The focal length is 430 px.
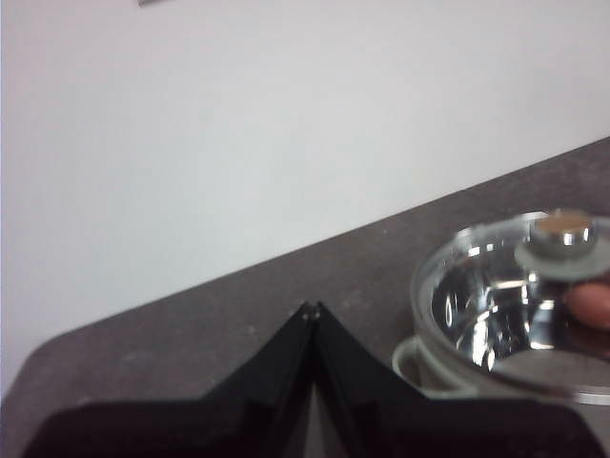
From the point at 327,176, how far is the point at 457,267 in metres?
0.412

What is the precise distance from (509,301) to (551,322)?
0.170ft

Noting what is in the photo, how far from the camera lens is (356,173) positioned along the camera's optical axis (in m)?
0.821

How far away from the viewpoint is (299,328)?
11.0 centimetres

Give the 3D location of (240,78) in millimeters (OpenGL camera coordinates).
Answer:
(-116, 244, -701)

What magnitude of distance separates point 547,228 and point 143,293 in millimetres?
675

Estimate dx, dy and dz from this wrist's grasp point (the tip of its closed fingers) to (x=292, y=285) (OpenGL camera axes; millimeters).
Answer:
(-33, -67, -590)

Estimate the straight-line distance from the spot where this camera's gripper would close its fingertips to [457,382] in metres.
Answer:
0.232

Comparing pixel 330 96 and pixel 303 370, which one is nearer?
pixel 303 370

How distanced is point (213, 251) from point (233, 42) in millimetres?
358

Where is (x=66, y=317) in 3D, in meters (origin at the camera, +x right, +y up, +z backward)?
(-0.433, -0.155, -0.767)

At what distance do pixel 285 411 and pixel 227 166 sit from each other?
2.269 feet

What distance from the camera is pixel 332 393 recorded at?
9.1 centimetres

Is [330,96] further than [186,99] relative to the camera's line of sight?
Yes

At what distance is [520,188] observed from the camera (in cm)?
82.1

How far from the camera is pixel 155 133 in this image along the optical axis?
2.285ft

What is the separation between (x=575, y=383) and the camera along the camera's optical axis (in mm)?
410

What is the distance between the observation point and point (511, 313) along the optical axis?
0.458m

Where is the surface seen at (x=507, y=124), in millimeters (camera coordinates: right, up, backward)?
(394, 212, -878)

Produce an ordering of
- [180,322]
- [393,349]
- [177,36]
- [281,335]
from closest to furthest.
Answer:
[281,335] < [393,349] < [177,36] < [180,322]

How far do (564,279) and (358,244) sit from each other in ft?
1.558

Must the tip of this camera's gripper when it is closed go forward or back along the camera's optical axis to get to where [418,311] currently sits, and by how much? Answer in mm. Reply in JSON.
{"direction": "forward", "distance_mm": 240}

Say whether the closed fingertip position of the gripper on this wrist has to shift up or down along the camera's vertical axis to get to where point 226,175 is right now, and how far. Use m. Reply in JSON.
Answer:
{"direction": "up", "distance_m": 0.121}

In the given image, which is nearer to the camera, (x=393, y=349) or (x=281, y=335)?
(x=281, y=335)

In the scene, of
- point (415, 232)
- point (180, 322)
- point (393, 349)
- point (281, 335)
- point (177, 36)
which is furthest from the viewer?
point (415, 232)

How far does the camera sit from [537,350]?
458mm

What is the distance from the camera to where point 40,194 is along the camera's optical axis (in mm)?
684
